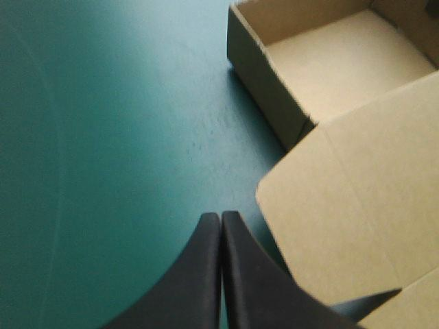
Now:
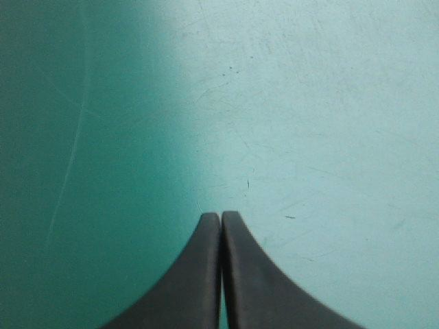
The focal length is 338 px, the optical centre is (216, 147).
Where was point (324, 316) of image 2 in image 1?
on the gripper
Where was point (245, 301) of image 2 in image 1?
on the gripper
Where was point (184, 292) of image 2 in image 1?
on the gripper
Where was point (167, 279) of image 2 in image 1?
on the gripper
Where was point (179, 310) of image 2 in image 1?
on the gripper
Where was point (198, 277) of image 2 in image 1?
on the gripper
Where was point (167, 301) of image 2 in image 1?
on the gripper
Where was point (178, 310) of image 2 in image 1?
on the gripper
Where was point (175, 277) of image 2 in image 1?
on the gripper
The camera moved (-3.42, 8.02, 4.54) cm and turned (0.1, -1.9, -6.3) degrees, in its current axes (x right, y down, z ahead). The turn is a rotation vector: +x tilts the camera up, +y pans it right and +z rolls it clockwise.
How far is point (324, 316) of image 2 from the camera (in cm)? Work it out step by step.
In image 1: it moves with the camera, so can't triangulate
Depth by eye ≈ 6.0 cm
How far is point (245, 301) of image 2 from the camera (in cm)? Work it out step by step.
In image 1: it moves with the camera, so can't triangulate
Depth by eye ≈ 6.6 cm
